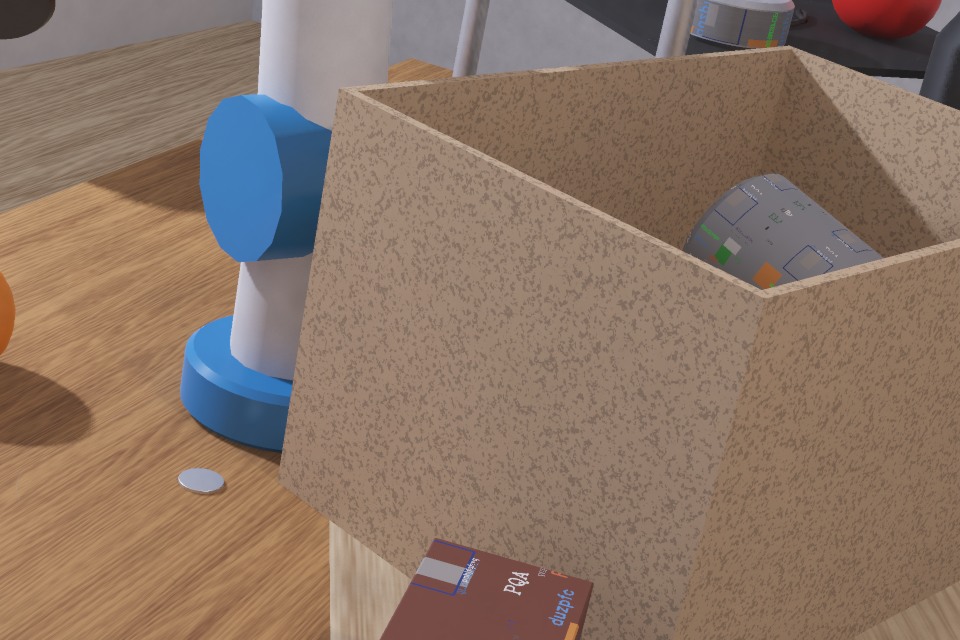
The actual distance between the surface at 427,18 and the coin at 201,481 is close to 3907 mm.
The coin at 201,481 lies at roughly 912 mm from the camera.
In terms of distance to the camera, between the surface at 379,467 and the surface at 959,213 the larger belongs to the surface at 959,213.
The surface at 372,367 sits 860 mm from the camera.
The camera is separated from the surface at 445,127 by 900 mm.
